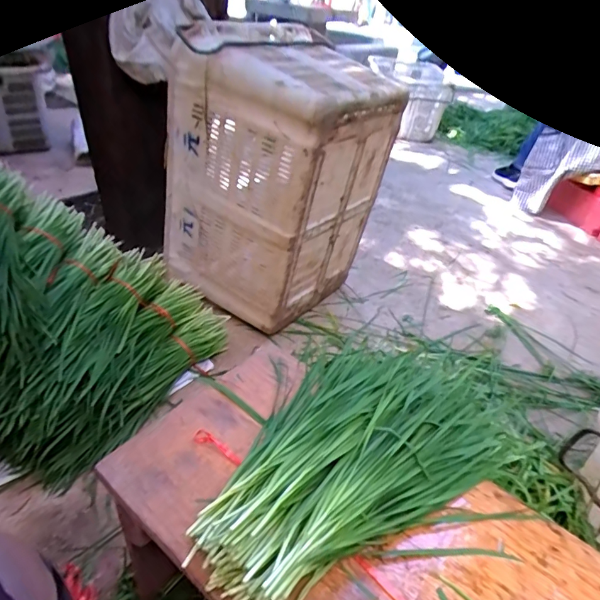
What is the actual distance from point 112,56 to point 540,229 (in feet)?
5.038

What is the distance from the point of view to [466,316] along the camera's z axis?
1.244 metres

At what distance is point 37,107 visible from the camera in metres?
1.807

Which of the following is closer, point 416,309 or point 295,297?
point 295,297

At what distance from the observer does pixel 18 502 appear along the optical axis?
74.8cm

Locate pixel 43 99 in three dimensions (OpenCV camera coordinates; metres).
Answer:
(-1.099, -0.857, 1.929)

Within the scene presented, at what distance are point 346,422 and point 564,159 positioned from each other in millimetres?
1593

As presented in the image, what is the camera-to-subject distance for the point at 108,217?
57.81 inches

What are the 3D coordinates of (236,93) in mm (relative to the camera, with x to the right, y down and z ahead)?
(-119, -388, 846)

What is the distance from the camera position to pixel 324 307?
3.997 ft

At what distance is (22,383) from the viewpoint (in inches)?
29.94

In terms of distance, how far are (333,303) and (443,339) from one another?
302 millimetres

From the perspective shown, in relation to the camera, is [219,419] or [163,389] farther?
[163,389]

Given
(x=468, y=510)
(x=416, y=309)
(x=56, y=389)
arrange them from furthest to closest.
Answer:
(x=416, y=309) > (x=56, y=389) > (x=468, y=510)

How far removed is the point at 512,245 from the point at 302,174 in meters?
1.055

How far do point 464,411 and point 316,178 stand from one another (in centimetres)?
50.8

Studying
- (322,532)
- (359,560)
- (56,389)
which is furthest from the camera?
(56,389)

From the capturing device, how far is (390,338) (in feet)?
3.817

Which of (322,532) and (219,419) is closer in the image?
(322,532)

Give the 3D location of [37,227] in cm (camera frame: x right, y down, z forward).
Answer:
(-50.6, -13.9, 86.9)

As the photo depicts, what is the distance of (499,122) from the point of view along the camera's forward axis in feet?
7.655

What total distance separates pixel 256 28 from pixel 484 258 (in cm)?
99.6

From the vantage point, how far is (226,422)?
0.567m
